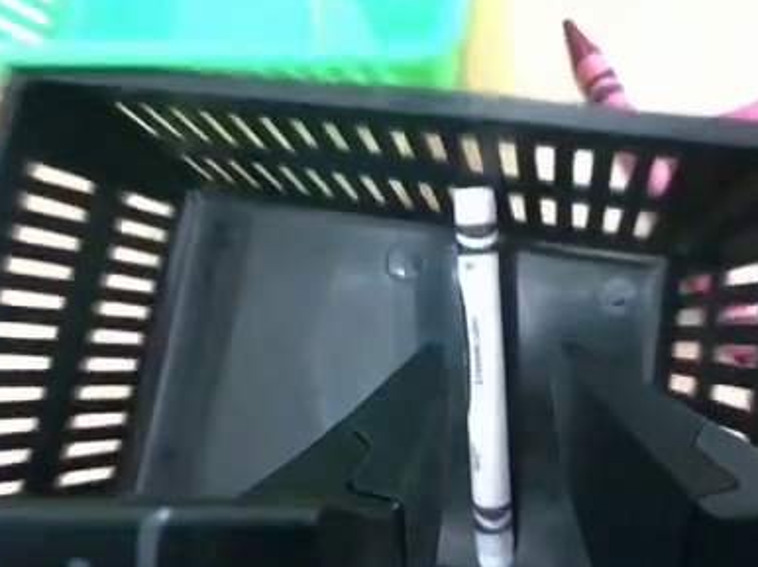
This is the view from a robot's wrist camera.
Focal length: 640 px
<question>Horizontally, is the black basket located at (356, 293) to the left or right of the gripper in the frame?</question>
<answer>Left.</answer>
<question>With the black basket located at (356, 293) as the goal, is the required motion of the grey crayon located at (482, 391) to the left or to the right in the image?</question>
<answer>Left.</answer>
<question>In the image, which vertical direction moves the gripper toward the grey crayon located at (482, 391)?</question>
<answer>Down.</answer>
